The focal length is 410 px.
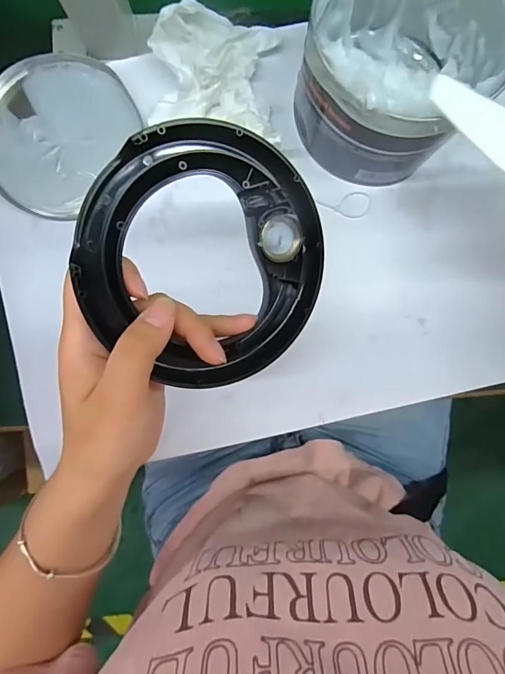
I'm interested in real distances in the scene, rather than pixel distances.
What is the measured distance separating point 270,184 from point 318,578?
0.721 feet

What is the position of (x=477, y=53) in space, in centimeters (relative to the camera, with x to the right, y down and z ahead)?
(16.3, -20.5, 28.3)

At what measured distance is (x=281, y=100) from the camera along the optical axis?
330 millimetres

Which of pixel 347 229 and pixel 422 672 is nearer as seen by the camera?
pixel 422 672

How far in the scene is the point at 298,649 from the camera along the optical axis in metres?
0.205

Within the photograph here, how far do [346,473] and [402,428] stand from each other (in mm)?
111

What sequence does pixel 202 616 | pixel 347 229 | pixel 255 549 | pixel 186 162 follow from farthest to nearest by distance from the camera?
1. pixel 347 229
2. pixel 255 549
3. pixel 202 616
4. pixel 186 162

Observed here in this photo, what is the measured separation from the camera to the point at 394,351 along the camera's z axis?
332mm

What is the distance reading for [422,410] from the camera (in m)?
0.486

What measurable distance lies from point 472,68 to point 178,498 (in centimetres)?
49.4

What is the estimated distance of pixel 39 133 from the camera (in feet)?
1.091

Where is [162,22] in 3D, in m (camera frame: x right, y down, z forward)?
(-0.067, -0.237, 0.297)

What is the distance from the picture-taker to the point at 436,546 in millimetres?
255

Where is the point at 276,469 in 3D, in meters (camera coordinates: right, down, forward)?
(0.024, 0.129, 0.404)

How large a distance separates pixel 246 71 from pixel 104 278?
232 mm

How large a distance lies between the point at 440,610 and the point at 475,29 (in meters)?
0.369

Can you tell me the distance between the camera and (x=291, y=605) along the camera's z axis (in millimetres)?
223

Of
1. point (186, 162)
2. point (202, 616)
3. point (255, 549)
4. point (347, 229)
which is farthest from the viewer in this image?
point (347, 229)

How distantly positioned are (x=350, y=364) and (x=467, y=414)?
976mm

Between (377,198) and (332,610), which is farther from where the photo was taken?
(377,198)

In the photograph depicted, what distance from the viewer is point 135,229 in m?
0.320

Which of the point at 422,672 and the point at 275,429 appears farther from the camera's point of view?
the point at 275,429

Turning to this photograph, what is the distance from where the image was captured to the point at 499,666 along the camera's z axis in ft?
0.627
